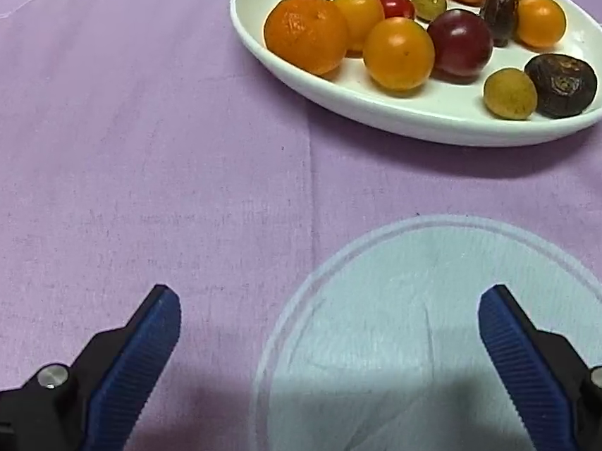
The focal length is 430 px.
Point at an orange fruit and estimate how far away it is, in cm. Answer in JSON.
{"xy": [306, 28], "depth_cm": 20.4}
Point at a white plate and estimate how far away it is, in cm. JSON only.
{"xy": [431, 123], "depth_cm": 16.6}
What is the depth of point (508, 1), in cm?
24.6
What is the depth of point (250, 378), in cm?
13.0
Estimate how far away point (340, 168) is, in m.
0.193
